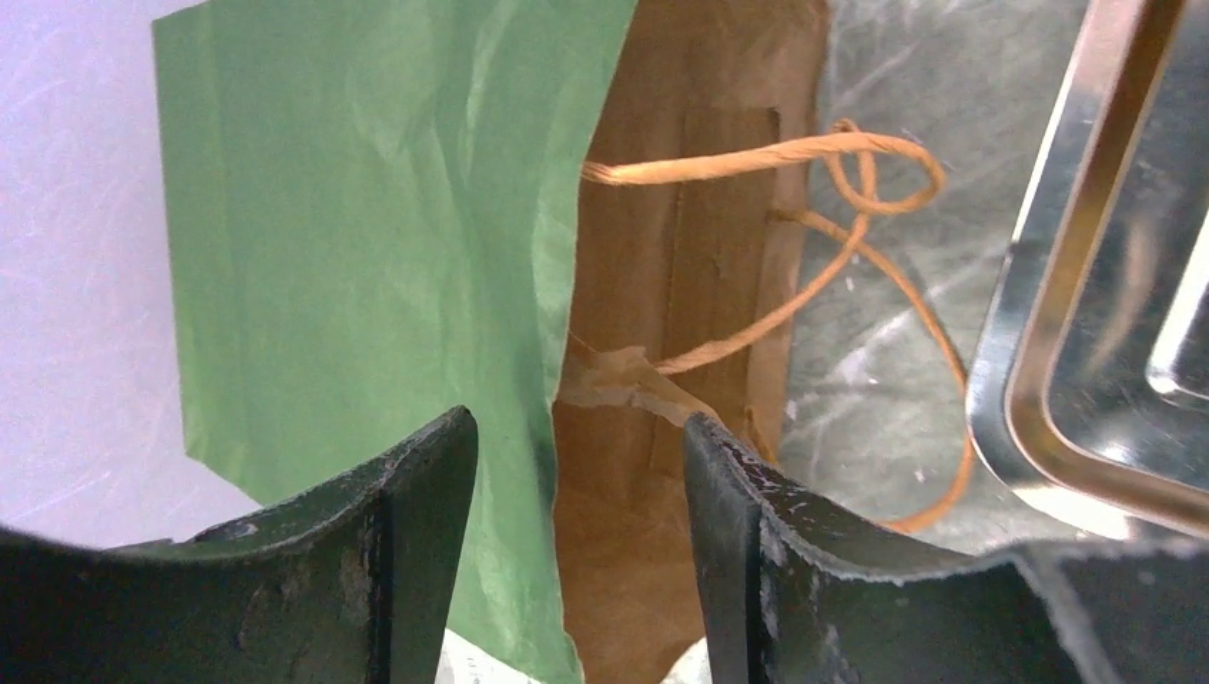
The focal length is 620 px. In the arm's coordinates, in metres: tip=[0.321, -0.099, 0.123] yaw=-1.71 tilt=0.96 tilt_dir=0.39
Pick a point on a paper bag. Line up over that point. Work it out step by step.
Paper bag: at (686, 264)
Going straight down, the gripper lands at: (577, 417)
Error right in the image ≈ -0.031 m (measured parallel to the ground, though from here the point appears right of the landing spot)
Error up in the image ≈ 0.041 m
Image right, in the arm's axes = (cos(yaw), sin(yaw)) = (cos(-1.71), sin(-1.71)) = (-0.139, -0.990)
Image up, in the arm's axes = (-sin(yaw), cos(yaw)) = (0.990, -0.139)
Move = error right · image right + error up · image up = -0.031 · (-0.139, -0.990) + 0.041 · (0.990, -0.139) = (0.045, 0.025) m
Target = tip + move = (0.321, -0.099) + (0.045, 0.025) = (0.366, -0.074) m
Distance to move = √(0.045² + 0.025²) = 0.051 m
Already lined up (within 0.02 m)? 0.051 ≥ 0.02, so no
